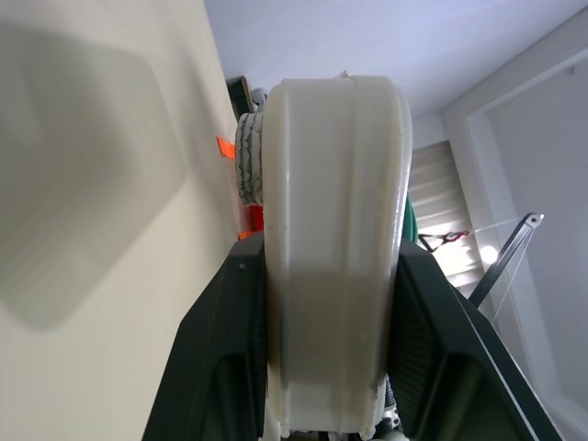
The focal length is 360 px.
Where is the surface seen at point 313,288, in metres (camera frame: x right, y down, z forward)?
(0.004, 0.013, 0.070)

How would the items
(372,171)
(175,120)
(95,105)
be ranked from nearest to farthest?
(372,171) < (95,105) < (175,120)

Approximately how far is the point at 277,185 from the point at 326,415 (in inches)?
2.14

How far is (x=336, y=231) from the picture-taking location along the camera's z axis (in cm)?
6.8

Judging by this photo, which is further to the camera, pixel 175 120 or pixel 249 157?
pixel 175 120

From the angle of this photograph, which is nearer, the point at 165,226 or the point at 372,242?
the point at 372,242

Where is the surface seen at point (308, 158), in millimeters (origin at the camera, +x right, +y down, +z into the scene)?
(3, -12, 68)

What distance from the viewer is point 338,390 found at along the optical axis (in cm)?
7.9

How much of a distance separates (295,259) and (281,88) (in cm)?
3.3

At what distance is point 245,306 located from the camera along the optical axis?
0.063 meters

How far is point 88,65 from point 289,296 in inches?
7.23

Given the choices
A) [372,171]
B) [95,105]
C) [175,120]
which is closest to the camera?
[372,171]

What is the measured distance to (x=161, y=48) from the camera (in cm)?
30.5

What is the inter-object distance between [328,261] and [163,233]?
186 millimetres

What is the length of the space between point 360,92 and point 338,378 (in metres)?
0.059

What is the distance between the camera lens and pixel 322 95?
6.9 cm

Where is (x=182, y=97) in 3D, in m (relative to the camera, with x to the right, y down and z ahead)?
(-0.104, -0.115, 0.335)

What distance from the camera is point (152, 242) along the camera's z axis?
0.213 metres

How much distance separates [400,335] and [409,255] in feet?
0.052

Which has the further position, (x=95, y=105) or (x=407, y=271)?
(x=95, y=105)

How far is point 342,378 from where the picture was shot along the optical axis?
77 millimetres

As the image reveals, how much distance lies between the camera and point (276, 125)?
6.8 cm

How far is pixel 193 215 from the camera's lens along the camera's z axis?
11.71 inches
